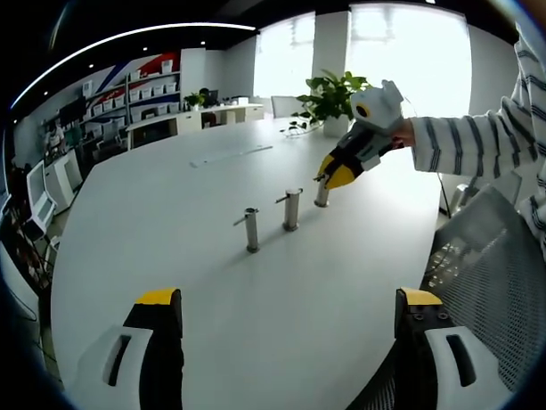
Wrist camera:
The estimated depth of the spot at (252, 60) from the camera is 336.9 centimetres.
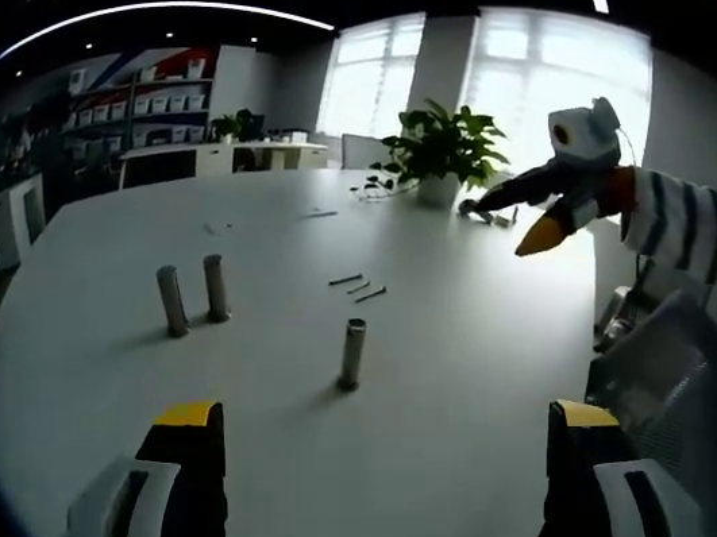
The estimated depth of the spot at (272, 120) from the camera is 477.6 centimetres.
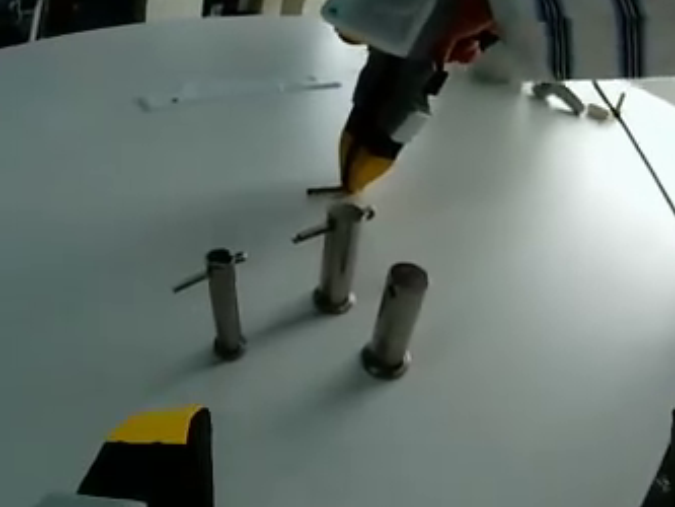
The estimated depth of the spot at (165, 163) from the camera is 36.7 centimetres.
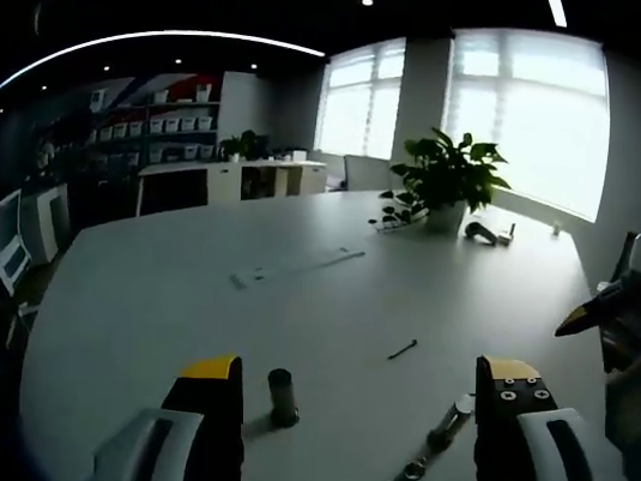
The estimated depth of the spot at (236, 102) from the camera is 437.8 centimetres.
